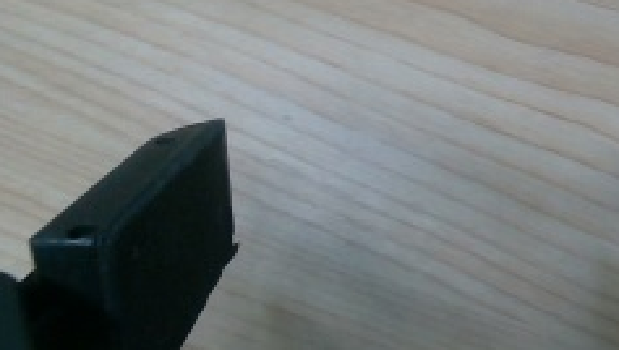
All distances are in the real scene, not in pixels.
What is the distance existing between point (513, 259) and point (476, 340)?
1.8 centimetres

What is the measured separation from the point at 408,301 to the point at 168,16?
3.96 inches

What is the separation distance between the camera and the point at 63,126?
145mm

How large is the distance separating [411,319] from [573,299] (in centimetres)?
3.1

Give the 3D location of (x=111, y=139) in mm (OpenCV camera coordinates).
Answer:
(-45, -9, 140)

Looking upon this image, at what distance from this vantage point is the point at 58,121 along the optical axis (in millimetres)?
146

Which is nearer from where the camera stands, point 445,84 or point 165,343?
point 165,343

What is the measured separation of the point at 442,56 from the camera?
13.7 cm

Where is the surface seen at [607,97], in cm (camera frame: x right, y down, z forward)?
(6.9, -1.8, 12.3)

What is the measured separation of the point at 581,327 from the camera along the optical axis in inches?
3.96

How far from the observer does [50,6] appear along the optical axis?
168mm

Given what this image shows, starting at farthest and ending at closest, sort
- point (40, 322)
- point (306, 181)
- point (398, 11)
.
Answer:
1. point (398, 11)
2. point (306, 181)
3. point (40, 322)

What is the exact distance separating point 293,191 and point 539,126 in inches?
2.24

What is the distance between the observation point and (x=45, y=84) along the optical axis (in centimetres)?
15.3

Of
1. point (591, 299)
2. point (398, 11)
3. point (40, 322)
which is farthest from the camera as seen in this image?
point (398, 11)

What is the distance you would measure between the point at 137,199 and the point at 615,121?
0.335ft

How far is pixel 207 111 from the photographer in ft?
0.460

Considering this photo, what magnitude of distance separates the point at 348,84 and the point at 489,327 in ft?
0.213

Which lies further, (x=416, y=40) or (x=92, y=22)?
(x=92, y=22)

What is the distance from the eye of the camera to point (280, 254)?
0.119 metres

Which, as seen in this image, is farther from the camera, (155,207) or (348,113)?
(348,113)

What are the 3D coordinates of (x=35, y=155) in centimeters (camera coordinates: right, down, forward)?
(-6.2, -0.5, 14.2)

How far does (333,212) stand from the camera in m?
0.121
